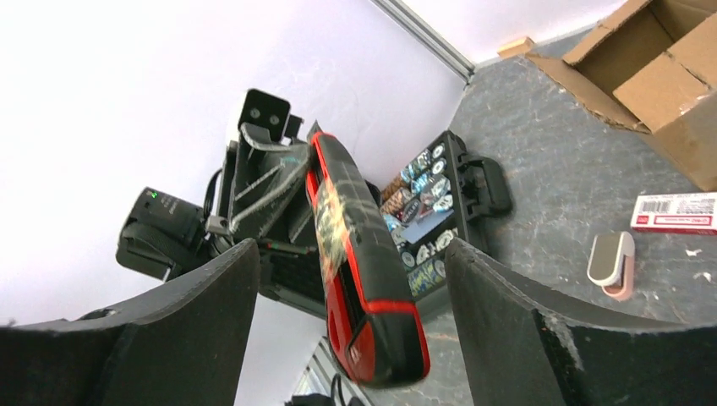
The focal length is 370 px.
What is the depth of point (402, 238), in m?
0.621
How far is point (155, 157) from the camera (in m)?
0.657
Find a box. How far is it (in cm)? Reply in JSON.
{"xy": [668, 213], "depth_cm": 35.4}
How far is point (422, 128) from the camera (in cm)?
87.5
